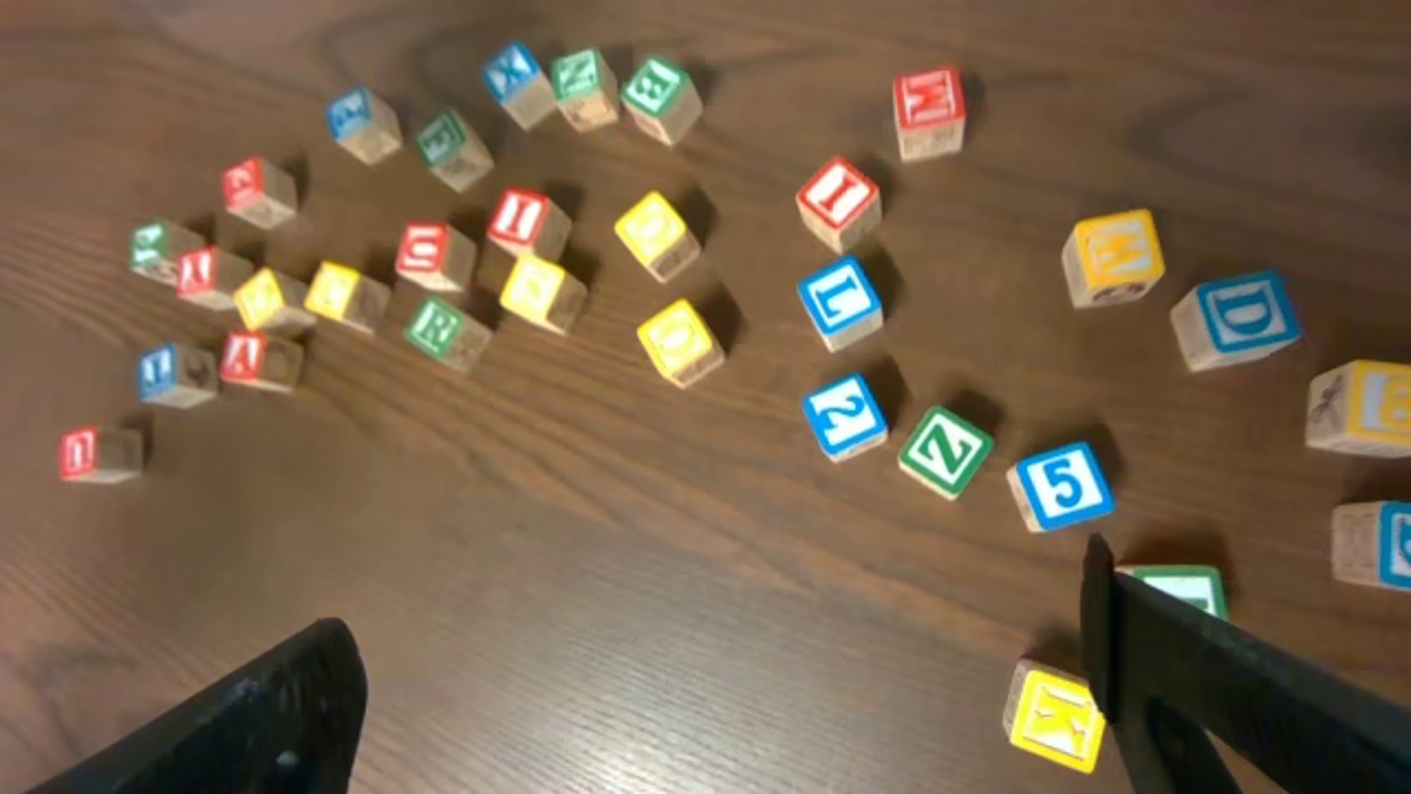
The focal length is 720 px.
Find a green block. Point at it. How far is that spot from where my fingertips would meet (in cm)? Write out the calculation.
Where the fingertips would meet: pixel (696, 656), depth ≈ 9.5 cm
Green block: pixel (949, 448), depth ≈ 30.7 cm
Forward = object depth - fingertip depth = 30.7 - 9.5 = 21.2 cm
Right of the fingertips ≈ 10.8 cm
Down from the fingertips ≈ -1.1 cm
Total distance = √(forward² + right² + down²) = √(21.2² + 10.8² + (-1.1)²) = 23.8 cm
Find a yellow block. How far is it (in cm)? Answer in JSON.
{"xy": [1061, 724], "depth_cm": 27.5}
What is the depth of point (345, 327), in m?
0.452
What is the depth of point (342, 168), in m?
0.480
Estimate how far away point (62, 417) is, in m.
0.508
